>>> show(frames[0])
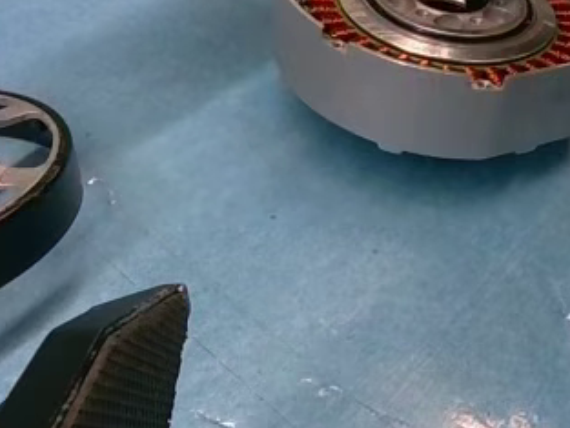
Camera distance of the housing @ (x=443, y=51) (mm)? 169 millimetres.
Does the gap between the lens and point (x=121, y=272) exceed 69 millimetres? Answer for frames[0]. Yes.
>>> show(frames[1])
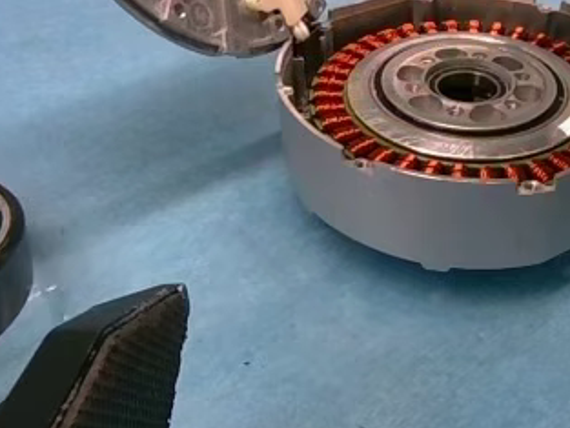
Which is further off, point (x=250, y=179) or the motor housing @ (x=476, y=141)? Point (x=250, y=179).
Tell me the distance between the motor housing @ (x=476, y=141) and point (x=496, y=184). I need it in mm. 24 millimetres.
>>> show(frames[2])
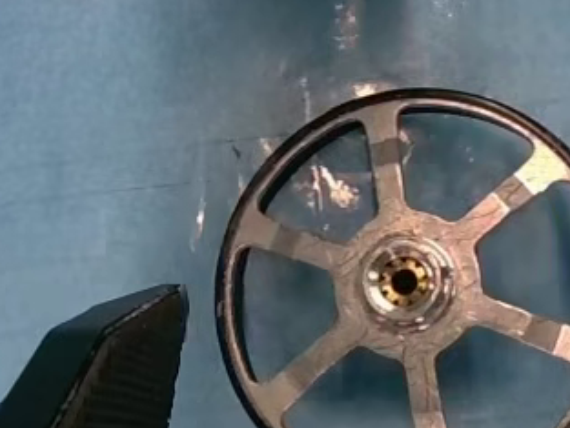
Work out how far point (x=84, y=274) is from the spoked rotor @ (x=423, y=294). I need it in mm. 83 millimetres.
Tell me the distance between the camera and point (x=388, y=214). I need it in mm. 140 millimetres.
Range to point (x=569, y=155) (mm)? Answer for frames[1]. 153 millimetres.
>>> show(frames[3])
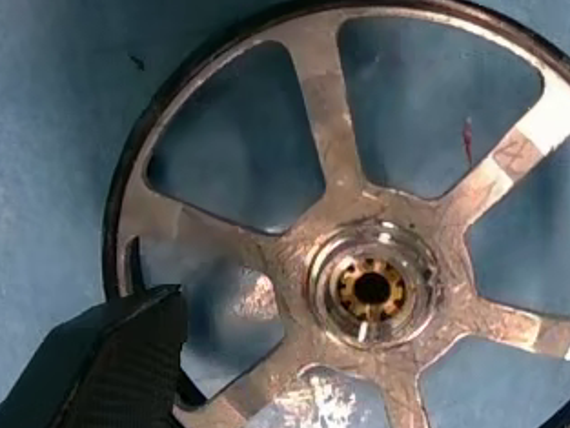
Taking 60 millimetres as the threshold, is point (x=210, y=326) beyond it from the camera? Yes.
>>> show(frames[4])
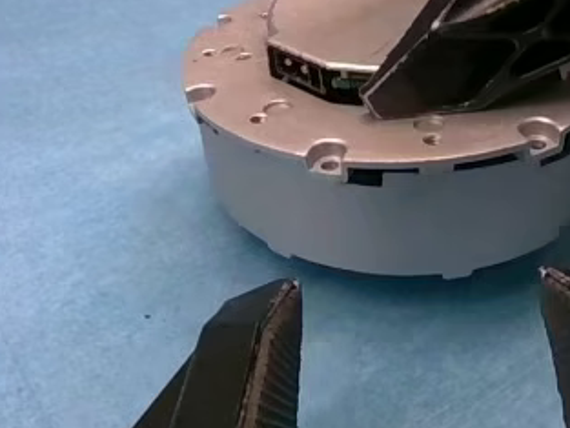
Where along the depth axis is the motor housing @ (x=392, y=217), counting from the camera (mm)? 122 millimetres.
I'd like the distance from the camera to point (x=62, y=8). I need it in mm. 274 millimetres.
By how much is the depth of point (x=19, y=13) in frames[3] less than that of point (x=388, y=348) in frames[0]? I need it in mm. 34 millimetres.
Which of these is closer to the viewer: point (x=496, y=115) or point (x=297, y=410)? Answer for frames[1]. Point (x=297, y=410).
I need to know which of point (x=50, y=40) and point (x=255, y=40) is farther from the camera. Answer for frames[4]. Point (x=50, y=40).
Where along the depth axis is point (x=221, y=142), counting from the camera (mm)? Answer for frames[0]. 188 millimetres.
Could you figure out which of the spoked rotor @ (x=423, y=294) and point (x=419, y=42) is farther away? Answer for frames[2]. Point (x=419, y=42).
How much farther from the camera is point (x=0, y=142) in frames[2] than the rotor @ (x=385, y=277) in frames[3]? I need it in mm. 75 millimetres.
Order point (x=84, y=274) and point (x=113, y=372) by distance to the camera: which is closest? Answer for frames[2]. Point (x=113, y=372).
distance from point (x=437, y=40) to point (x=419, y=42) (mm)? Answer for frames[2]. 4 millimetres.
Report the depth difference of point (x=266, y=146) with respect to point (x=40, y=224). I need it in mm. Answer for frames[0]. 37 millimetres.
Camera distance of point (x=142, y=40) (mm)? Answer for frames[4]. 249 millimetres.
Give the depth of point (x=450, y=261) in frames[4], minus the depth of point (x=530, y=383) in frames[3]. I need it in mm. -25 millimetres.
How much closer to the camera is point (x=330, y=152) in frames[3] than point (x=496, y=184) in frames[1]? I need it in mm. 32 millimetres.
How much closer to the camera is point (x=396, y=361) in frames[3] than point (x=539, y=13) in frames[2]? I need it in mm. 57 millimetres.
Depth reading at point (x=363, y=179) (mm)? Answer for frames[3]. 101 millimetres.
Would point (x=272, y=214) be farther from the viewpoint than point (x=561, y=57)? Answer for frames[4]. Yes.
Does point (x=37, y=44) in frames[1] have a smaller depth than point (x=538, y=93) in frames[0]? No.
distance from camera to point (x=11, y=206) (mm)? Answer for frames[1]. 158 millimetres.
